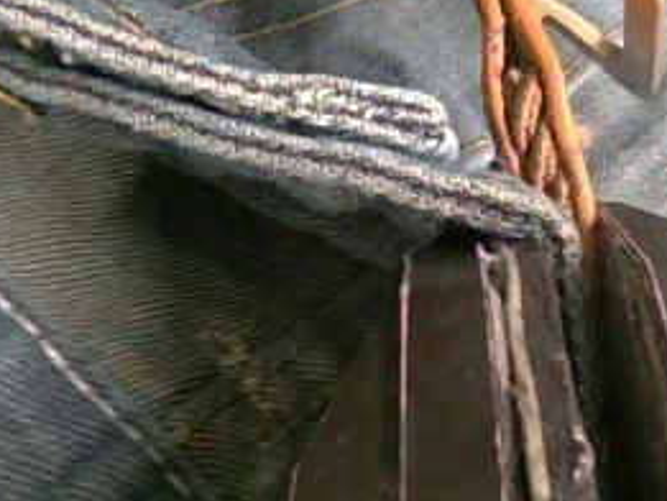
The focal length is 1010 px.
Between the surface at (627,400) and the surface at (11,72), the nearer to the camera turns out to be the surface at (627,400).
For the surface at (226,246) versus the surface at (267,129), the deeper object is the surface at (226,246).
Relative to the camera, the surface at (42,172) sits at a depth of 11.8 centimeters.
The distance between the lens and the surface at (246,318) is 11.9 centimeters.
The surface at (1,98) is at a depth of 10.8 centimeters.
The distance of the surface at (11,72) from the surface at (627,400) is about 6.6 centimeters.
